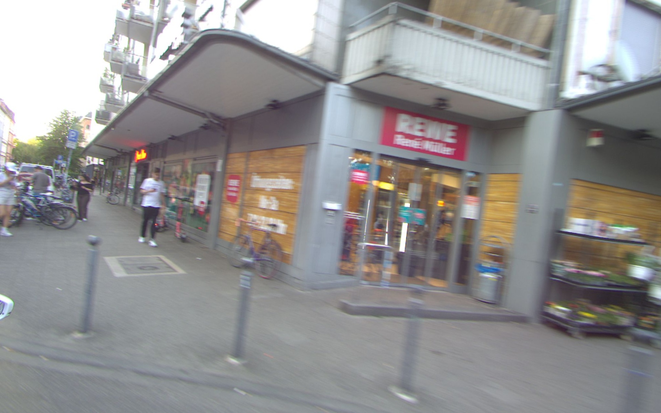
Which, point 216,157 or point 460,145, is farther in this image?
point 216,157

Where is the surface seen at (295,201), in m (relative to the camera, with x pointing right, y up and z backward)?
(-0.67, 0.25, -6.26)

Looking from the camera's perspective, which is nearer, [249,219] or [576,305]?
[576,305]

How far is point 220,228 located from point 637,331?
8612 mm

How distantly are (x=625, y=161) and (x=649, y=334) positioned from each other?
2.82 m

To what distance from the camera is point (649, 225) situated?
627 centimetres

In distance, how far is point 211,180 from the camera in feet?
32.0

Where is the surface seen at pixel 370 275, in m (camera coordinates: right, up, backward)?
(0.80, -1.19, -7.05)

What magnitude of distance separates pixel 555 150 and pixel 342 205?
11.9 feet

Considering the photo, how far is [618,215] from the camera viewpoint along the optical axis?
608cm

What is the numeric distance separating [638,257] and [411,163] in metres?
3.85

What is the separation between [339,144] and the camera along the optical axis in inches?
229

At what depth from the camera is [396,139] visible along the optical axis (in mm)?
6091

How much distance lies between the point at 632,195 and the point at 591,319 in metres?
2.57

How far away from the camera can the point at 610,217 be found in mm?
6031

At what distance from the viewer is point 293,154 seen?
645cm

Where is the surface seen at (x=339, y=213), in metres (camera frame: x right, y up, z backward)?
(0.13, 0.04, -5.87)

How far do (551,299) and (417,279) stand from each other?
254cm

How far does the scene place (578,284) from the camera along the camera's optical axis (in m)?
5.20

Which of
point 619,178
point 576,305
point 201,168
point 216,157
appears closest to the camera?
point 576,305

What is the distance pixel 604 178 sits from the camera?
5921 millimetres

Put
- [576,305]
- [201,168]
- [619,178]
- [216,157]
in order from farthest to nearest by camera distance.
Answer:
[201,168] → [216,157] → [619,178] → [576,305]

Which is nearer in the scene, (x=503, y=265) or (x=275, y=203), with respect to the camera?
(x=503, y=265)
